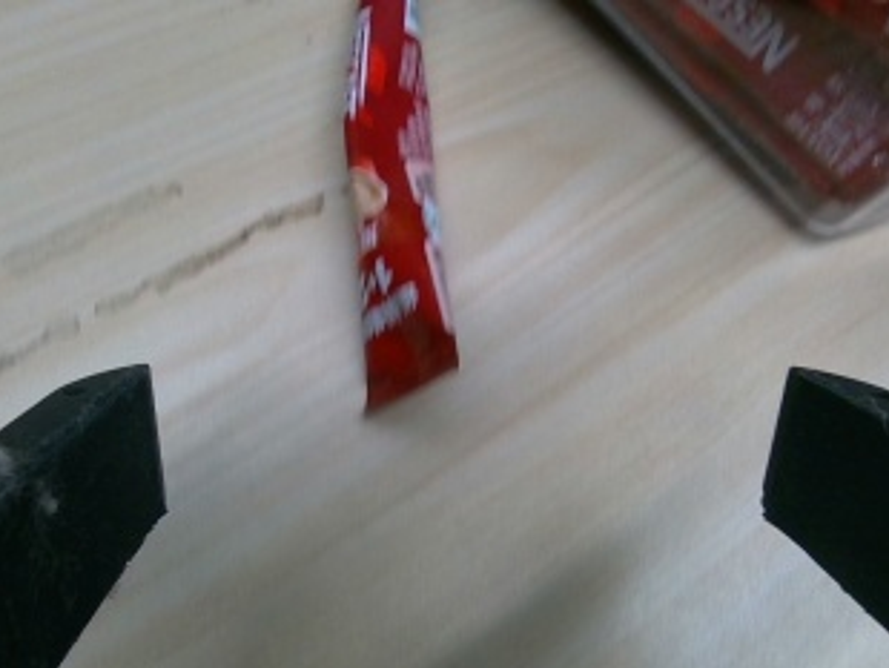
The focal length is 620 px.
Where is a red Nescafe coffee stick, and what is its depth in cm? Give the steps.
Pixel: (388, 130)
Edge pixels: (357, 205), (434, 199)
Size in pixels = √((434 − 357)² + (205 − 199)²) = 77 px
Physical size ≈ 1.8 cm
Distance = focal length × physical size ÷ size in pixels = 620 × 1.8 ÷ 77 = 14.5 cm
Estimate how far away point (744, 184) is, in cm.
16.4
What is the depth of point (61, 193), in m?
0.159
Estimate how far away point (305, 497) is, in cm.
12.7
